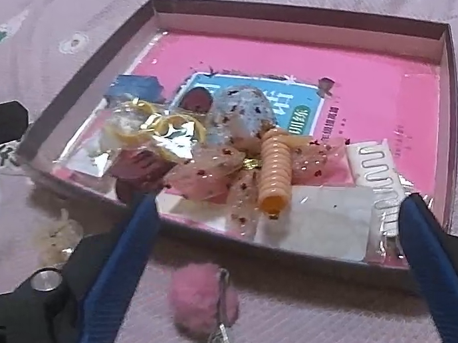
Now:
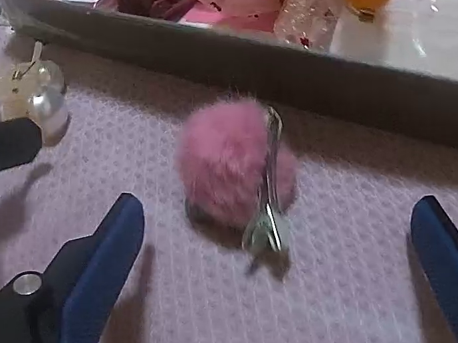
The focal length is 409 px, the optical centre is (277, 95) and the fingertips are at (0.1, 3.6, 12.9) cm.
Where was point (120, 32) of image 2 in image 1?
[121, 214]
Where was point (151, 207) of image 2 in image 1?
[153, 322]
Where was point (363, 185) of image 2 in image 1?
[280, 308]
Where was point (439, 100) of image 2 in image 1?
[319, 265]
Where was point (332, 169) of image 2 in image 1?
[260, 298]
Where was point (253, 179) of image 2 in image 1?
[212, 311]
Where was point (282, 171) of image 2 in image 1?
[230, 302]
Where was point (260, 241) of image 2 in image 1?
[217, 342]
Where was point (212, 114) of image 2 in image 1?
[186, 274]
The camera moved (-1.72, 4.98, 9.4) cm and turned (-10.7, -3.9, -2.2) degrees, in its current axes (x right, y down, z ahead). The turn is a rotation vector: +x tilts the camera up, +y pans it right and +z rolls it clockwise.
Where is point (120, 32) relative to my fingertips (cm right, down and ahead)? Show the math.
Same point in image 1: (121, 214)
Lens distortion: too large to triangulate
Estimated depth ~ 15.6 cm
Right of the camera ~ -6.4 cm
Down from the camera ~ -2.5 cm
From the fingertips = (right, down, depth) - fingertips = (-6.4, -2.5, 15.6) - (0.1, 3.6, 12.9) = (-6.5, -6.1, 2.7) cm
Between the fingers? no
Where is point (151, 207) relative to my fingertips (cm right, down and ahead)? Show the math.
Same point in image 1: (153, 322)
Lens distortion: too large to triangulate
Estimated depth ~ 13.7 cm
Right of the camera ~ -4.5 cm
Down from the camera ~ 4.0 cm
From the fingertips = (right, down, depth) - fingertips = (-4.5, 4.0, 13.7) - (0.1, 3.6, 12.9) = (-4.6, 0.4, 0.8) cm
Between the fingers? maybe
